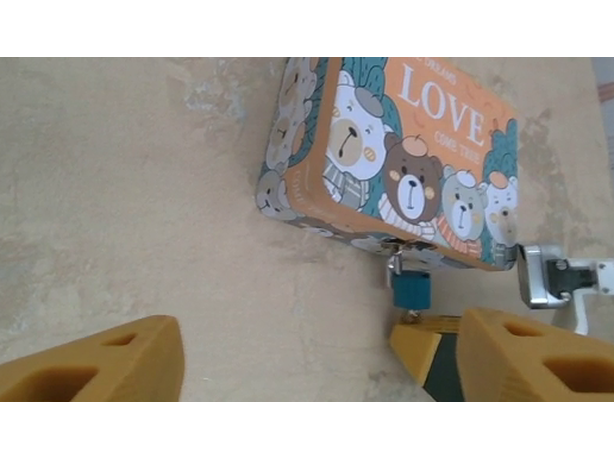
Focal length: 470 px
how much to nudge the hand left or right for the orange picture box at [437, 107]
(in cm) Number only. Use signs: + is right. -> +7.6
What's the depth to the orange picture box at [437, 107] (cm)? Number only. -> 30.6
